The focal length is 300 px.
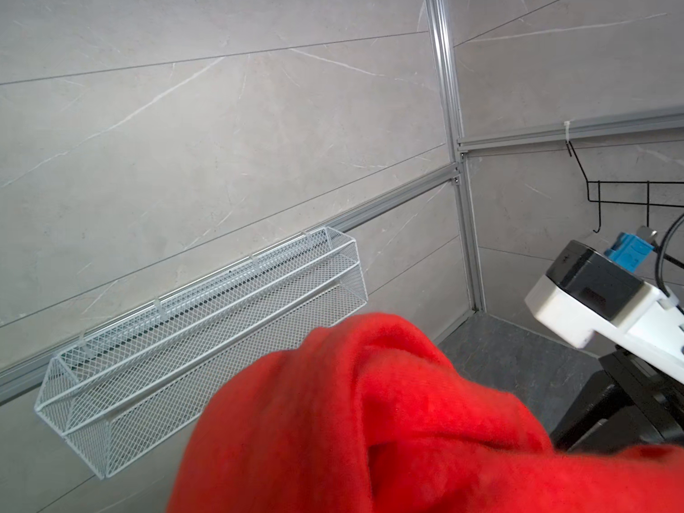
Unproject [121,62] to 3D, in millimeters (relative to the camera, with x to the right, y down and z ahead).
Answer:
(-304, -253, 436)

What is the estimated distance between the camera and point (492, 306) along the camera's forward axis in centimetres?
91.9

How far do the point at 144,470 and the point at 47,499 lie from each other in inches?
25.20

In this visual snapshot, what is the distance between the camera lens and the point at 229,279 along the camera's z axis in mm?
546

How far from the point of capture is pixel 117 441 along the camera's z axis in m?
0.466

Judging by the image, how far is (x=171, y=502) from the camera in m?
0.086

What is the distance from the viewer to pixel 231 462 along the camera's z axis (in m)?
0.092

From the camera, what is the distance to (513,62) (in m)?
0.597

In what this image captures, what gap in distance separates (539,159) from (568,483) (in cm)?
73.2

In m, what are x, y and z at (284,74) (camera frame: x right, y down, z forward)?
(-0.102, -0.308, 0.543)

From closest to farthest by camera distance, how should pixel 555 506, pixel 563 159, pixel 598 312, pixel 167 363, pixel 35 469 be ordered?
pixel 555 506, pixel 598 312, pixel 167 363, pixel 35 469, pixel 563 159

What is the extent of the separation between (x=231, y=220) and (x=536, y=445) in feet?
1.764

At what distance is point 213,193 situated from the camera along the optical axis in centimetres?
52.4

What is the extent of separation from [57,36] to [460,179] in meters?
0.805

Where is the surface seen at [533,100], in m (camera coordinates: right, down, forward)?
(0.407, -0.310, 0.592)

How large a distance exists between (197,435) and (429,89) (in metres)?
0.806

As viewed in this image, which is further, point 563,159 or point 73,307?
point 563,159

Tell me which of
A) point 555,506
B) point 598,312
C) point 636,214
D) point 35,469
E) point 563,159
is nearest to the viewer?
point 555,506

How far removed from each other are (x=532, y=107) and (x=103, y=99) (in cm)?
75.7

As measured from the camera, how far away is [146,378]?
42.9 centimetres

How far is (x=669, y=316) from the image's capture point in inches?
5.38

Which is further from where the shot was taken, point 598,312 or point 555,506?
point 598,312
